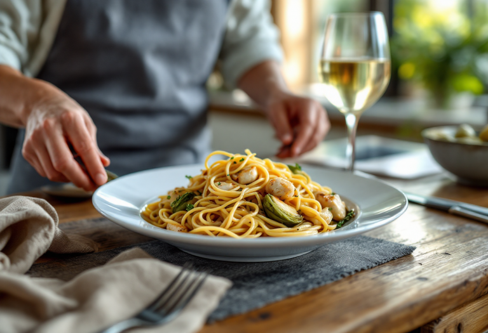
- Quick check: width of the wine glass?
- 83 mm
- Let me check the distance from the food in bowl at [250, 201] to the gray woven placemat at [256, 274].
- 124 mm
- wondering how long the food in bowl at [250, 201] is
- 202 mm
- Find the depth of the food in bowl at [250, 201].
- 697 mm
